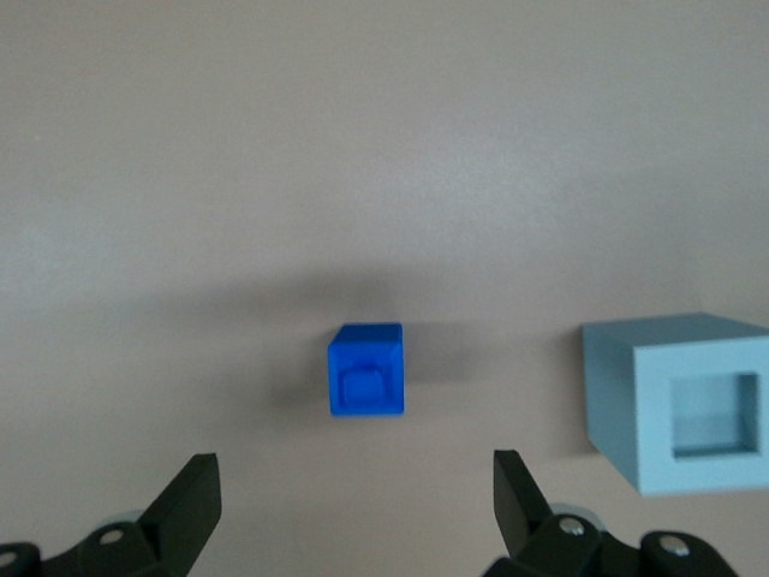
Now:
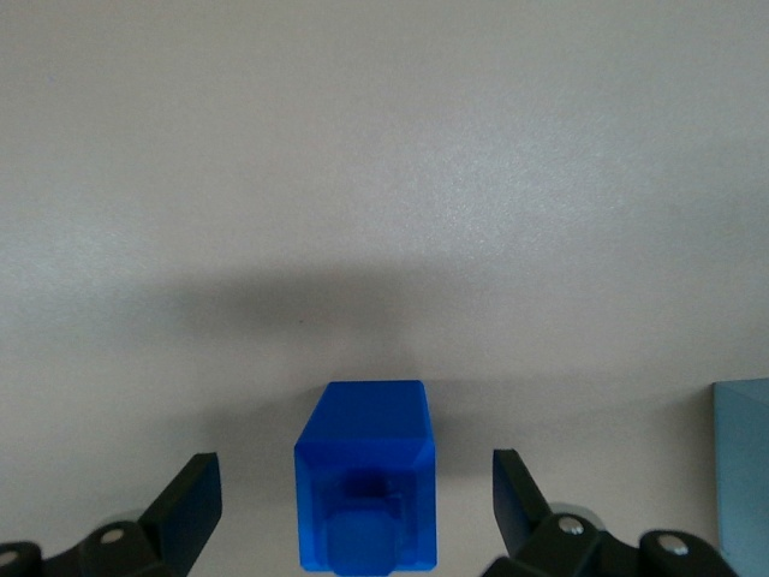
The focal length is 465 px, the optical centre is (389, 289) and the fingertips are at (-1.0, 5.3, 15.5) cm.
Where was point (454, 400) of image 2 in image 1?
[420, 335]
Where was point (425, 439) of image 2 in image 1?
[398, 343]
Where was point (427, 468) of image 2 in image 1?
[398, 358]
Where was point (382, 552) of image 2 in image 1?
[370, 395]
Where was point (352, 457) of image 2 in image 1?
[356, 351]
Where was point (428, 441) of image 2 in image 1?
[399, 345]
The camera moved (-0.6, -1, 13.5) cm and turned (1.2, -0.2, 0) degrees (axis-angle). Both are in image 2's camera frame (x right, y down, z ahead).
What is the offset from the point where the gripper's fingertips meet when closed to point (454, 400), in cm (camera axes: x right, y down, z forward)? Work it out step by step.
Same point in image 1: (420, 335)
Lens distortion: small
Corrected for the turn = (420, 335) rotated by (-1.2, 0.2, 0) degrees = (422, 345)
Shift in y = 345 - 400 = -55 px
Pixels from centre = 345 - 289 = 56 px
Depth = (focal length × move down - pixels from centre × move ahead) / shift = (465 × (-1) - 56 × 13.5) / (-55) = (-465 - 756) / (-55) = -1221 / (-55) = 22.2 cm
Right of the camera = (x - centre x) × depth / focal length = (454 - 389) × 22.2 / 465 = 3.1 cm
Down from the camera = (y - centre y) × depth / focal length = (400 - 289) × 22.2 / 465 = 5.3 cm
From the fingertips = (right, down, depth) - fingertips = (3.1, 5.3, 22.2) - (-1.0, 5.3, 15.5) = (4.1, 0.0, 6.7) cm
Would the fingertips close on that exact spot? no
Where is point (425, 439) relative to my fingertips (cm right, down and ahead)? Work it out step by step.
Same point in image 1: (398, 343)
Lens distortion: small
Corrected for the turn = (398, 343) rotated by (-1.2, 0.2, 0) degrees = (400, 353)
Shift in y = 353 - 439 = -86 px
Pixels from centre = 353 - 289 = 64 px
Depth = (focal length × move down - pixels from centre × move ahead) / shift = (465 × (-1) - 64 × 13.5) / (-86) = (-465 - 864) / (-86) = -1329 / (-86) = 15.5 cm
Right of the camera = (x - centre x) × depth / focal length = (425 - 389) × 15.5 / 465 = 1.2 cm
Down from the camera = (y - centre y) × depth / focal length = (439 - 289) × 15.5 / 465 = 5.0 cm
From the fingertips = (right, down, depth) - fingertips = (1.2, 5.0, 15.5) - (-1.0, 5.3, 15.5) = (2.2, -0.3, 0.0) cm
Would the fingertips close on that exact spot? maybe
